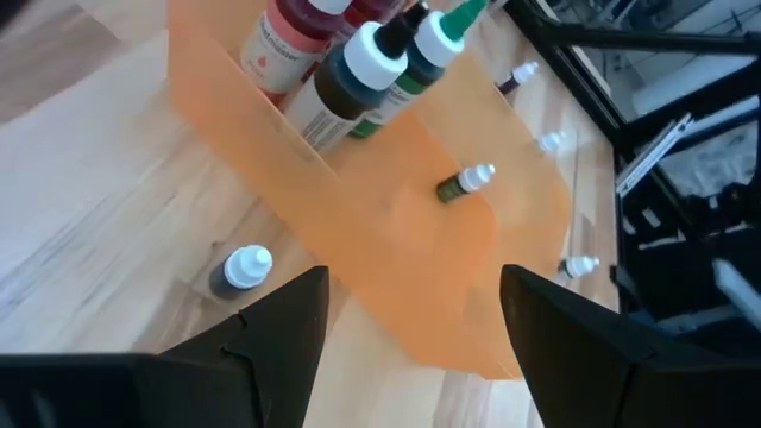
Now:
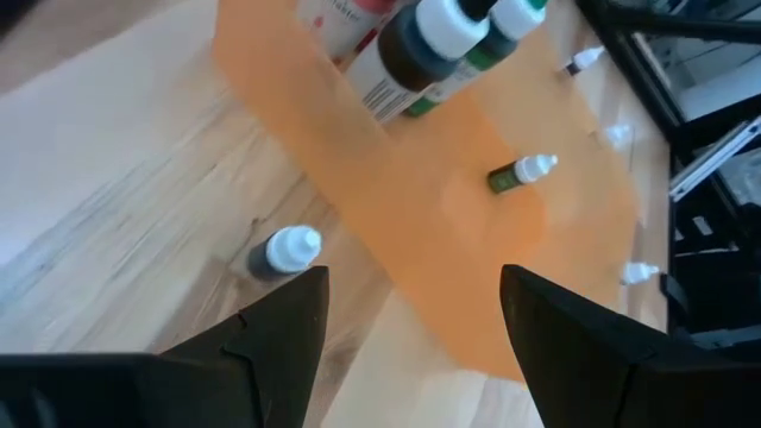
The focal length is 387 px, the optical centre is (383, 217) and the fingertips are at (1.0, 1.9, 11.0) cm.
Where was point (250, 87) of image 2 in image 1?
[203, 123]
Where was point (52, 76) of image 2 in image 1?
[15, 125]
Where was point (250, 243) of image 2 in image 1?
[211, 264]
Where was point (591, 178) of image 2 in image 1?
[531, 183]
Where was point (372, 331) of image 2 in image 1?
[332, 335]
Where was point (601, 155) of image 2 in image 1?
[539, 162]
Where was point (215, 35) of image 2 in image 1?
[168, 77]
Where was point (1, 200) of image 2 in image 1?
out of view
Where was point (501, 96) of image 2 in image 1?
[441, 113]
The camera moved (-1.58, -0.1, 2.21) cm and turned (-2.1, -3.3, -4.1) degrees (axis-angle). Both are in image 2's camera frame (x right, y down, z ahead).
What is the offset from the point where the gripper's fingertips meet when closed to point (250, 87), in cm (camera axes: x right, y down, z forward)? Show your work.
In image 1: (203, 123)
Lens distortion: small
With the camera's turn undone = (203, 123) rotated by (2.1, 3.3, 4.1) degrees = (235, 99)
Shift in x = 235 - 250 = -15 px
Pixels from centre = 235 - 383 = -148 px
Depth = (focal length * move right - pixels from centre * move ahead) / shift = (387 * (-1.58) - (-148) * 2.21) / (-15) = (-611.46 - (-327.08)) / (-15) = -284.38 / (-15) = 19.0 cm
Right of the camera = (x - centre x) * depth / focal length = (250 - 383) * 19.0 / 387 = -6.5 cm
Down from the camera = (y - centre y) * depth / focal length = (87 - 217) * 19.0 / 387 = -6.4 cm
Offset = (right, down, depth) - fingertips = (-6.5, -6.4, 19.0) - (1.0, 1.9, 11.0) = (-7.5, -8.3, 8.0) cm
If I closed now, would that point be between the fingertips? no
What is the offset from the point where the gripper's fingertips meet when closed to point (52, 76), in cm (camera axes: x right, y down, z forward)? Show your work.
In image 1: (15, 125)
Lens distortion: small
With the camera's turn undone = (15, 125) rotated by (2.1, 3.3, 4.1) degrees = (59, 91)
Shift in y = 91 - 76 = 15 px
Pixels from centre = 91 - 217 = -126 px
Depth = (focal length * move down - pixels from centre * move ahead) / shift = (387 * (-0.1) - (-126) * 2.21) / 15 = (-38.7 - (-278.46)) / 15 = 239.76 / 15 = 16.0 cm
Right of the camera: about -13.9 cm
Down from the camera: about -5.9 cm
Offset = (right, down, depth) - fingertips = (-13.9, -5.9, 16.0) - (1.0, 1.9, 11.0) = (-14.9, -7.8, 5.0) cm
If I closed now, would that point be between the fingertips? no
